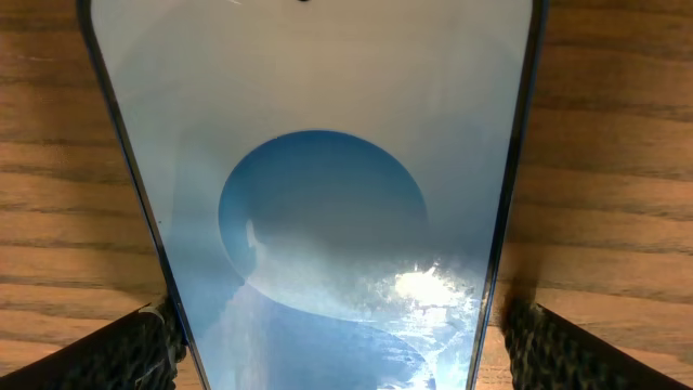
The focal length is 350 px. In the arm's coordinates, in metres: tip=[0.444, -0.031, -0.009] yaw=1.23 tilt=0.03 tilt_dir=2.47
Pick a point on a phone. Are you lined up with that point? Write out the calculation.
Phone: pixel (321, 115)
Spot straight below the gripper: (346, 320)
Gap right in the picture ~ -0.005 m
Gap up in the picture ~ 0.056 m
Picture right, in the arm's axes = (cos(yaw), sin(yaw)) = (cos(1.23), sin(1.23)) = (0.334, 0.942)
Picture up, in the arm's axes = (-sin(yaw), cos(yaw)) = (-0.942, 0.334)
Move = gap right * picture right + gap up * picture up = -0.005 * (0.334, 0.942) + 0.056 * (-0.942, 0.334) = (-0.054, 0.014) m
Goal = tip + move = (0.444, -0.031) + (-0.054, 0.014) = (0.390, -0.017) m
Length of the move = sqrt((-0.054)**2 + 0.014**2) = 0.056 m
Lined up (within 0.02 m)? 0.056 >= 0.02, so no
